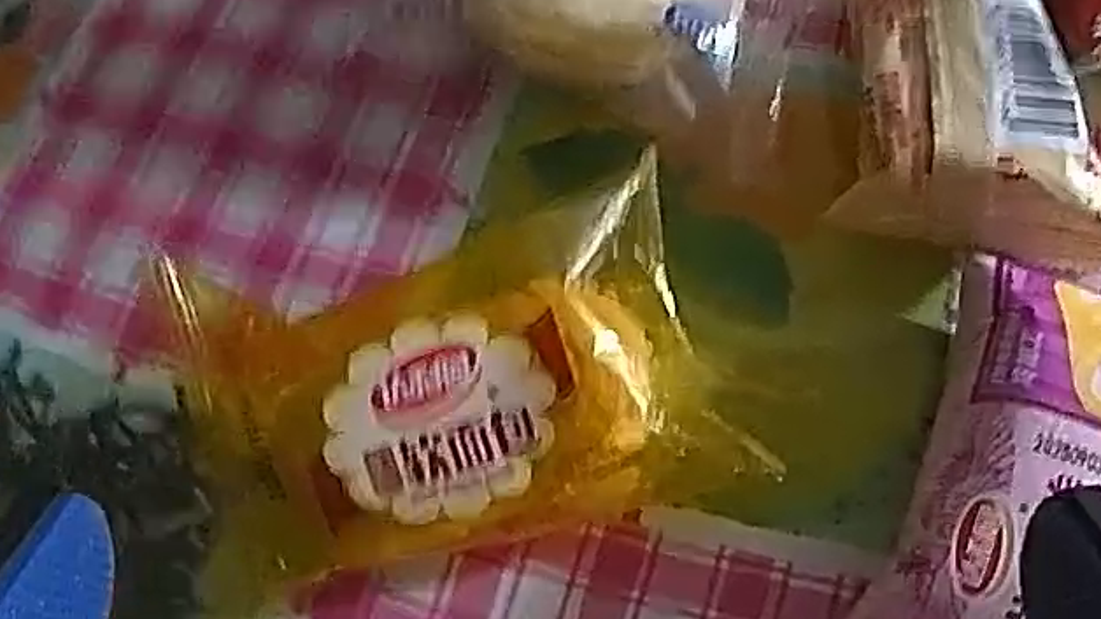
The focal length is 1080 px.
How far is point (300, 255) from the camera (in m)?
0.25
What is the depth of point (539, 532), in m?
0.20
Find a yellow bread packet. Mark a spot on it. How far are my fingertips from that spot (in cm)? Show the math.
Where the fingertips would meet: at (557, 463), depth ≈ 13.1 cm
Yellow bread packet: at (521, 386), depth ≈ 18.9 cm
Ahead = object depth - fingertip depth = 18.9 - 13.1 = 5.8 cm
Right of the fingertips ≈ -0.7 cm
Down from the fingertips ≈ 0.1 cm
Distance = √(ahead² + right² + down²) = √(5.8² + (-0.7)² + 0.1²) = 5.8 cm
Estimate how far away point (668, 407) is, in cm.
19.8
